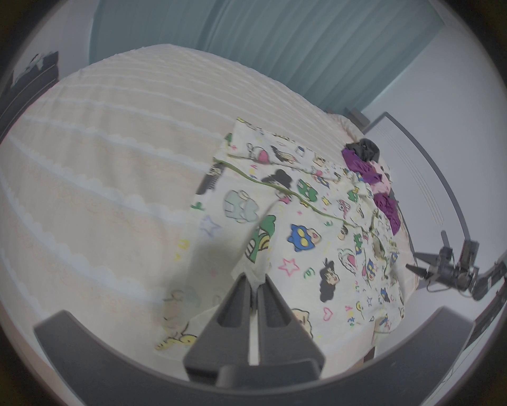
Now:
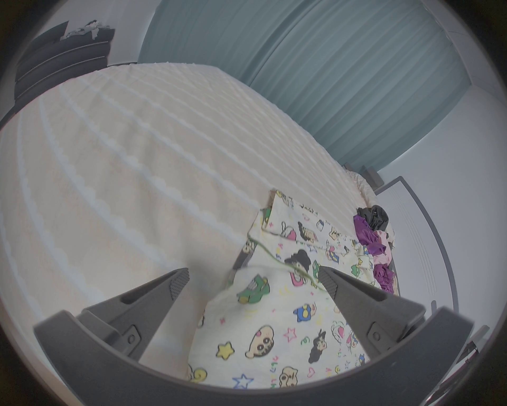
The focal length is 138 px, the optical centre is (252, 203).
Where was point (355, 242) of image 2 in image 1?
[346, 170]
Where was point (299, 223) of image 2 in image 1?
[273, 147]
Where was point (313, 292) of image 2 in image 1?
[307, 213]
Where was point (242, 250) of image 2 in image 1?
[207, 175]
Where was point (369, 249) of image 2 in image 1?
[365, 178]
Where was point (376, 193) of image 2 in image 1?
[364, 132]
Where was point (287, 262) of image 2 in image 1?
[264, 181]
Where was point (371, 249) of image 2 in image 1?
[366, 178]
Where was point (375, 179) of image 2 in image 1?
[360, 119]
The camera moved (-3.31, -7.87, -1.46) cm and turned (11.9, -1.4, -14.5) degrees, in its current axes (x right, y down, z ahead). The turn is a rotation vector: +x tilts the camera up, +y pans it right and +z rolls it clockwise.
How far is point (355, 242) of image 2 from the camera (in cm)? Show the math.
Same point in image 1: (346, 170)
Lens distortion: too large to triangulate
Estimated depth: about 39.4 cm
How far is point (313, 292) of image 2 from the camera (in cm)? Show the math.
Same point in image 1: (307, 213)
Lens distortion: too large to triangulate
Estimated depth: about 20.8 cm
